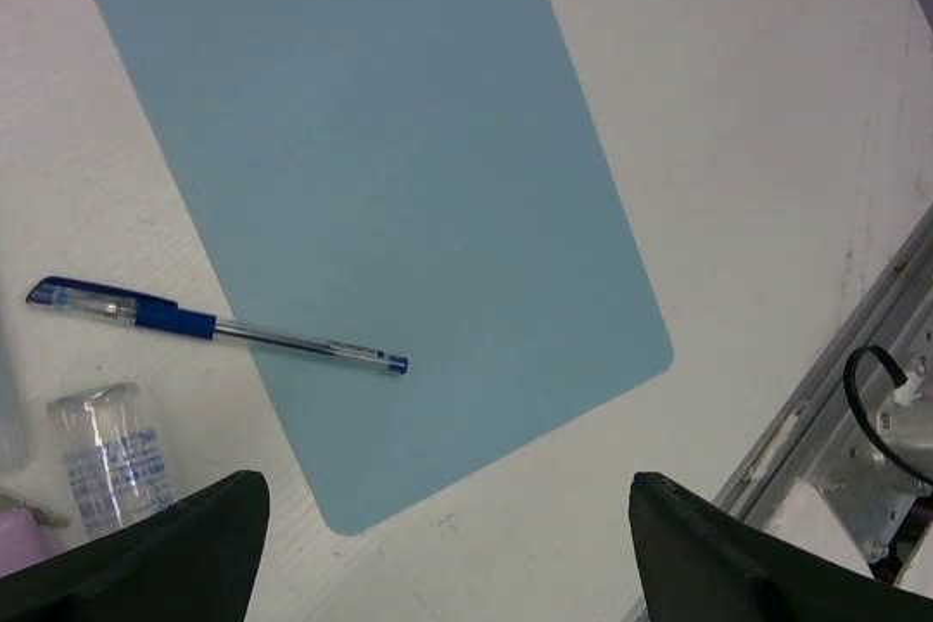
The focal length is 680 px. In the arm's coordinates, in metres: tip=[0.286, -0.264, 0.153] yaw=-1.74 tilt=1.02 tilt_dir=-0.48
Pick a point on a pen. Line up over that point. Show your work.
Pen: at (218, 325)
Going straight down, the gripper lands at: (297, 471)
Gap right in the picture ≈ -0.035 m
Gap up in the picture ≈ 0.060 m
Picture right, in the arm's axes = (cos(yaw), sin(yaw)) = (cos(-1.74), sin(-1.74)) = (-0.168, -0.986)
Picture up, in the arm's axes = (-sin(yaw), cos(yaw)) = (0.986, -0.168)
Move = gap right × picture right + gap up × picture up = -0.035 × (-0.168, -0.986) + 0.060 × (0.986, -0.168) = (0.065, 0.024) m
New position = tip + move = (0.286, -0.264) + (0.065, 0.024) = (0.351, -0.240) m
Length of the move = √(0.065² + 0.024²) = 0.069 m
Lined up already (within 0.02 m)? 0.069 ≥ 0.02, so no
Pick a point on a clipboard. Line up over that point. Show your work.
Clipboard: at (382, 161)
Going straight down, the gripper lands at: (297, 471)
Gap right in the picture ≈ 0.035 m
Gap up in the picture ≈ 0.143 m
Picture right, in the arm's axes = (cos(yaw), sin(yaw)) = (cos(-1.74), sin(-1.74)) = (-0.168, -0.986)
Picture up, in the arm's axes = (-sin(yaw), cos(yaw)) = (0.986, -0.168)
Move = gap right × picture right + gap up × picture up = 0.035 × (-0.168, -0.986) + 0.143 × (0.986, -0.168) = (0.135, -0.059) m
New position = tip + move = (0.286, -0.264) + (0.135, -0.059) = (0.421, -0.323) m
Length of the move = √(0.135² + (-0.059)²) = 0.147 m
Lined up already (within 0.02 m)? 0.147 ≥ 0.02, so no
